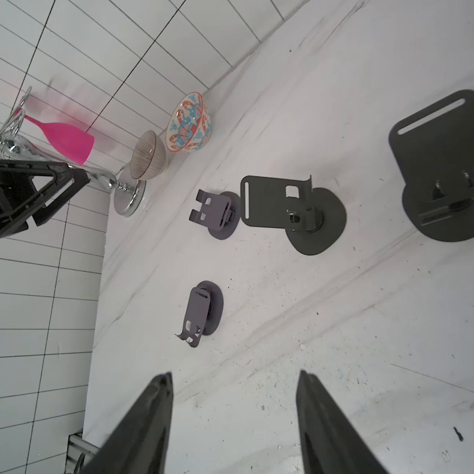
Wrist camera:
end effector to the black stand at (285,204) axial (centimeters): 22.0
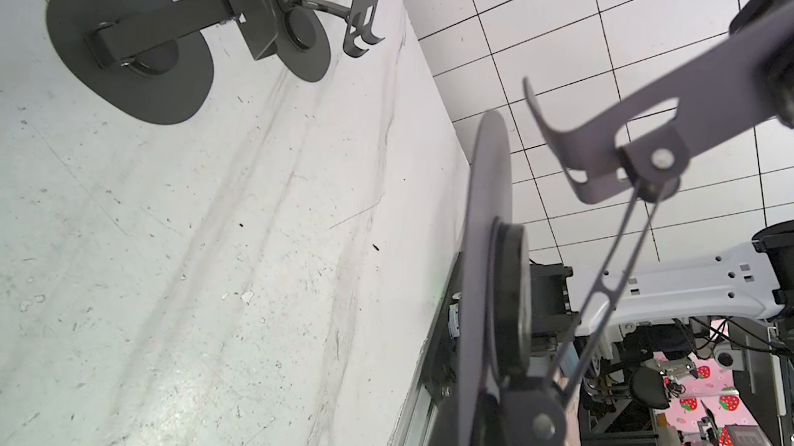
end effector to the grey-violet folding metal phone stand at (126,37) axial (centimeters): 16.0
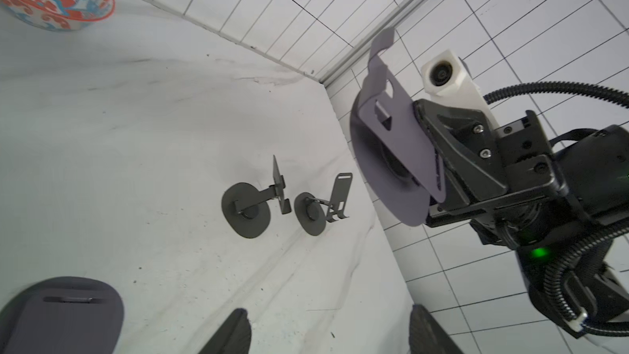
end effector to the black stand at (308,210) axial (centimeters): 36.5
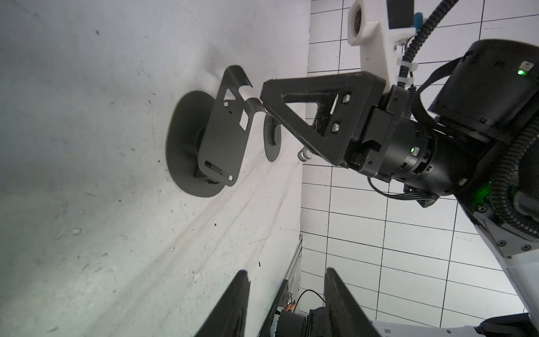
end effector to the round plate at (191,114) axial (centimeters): 8.4
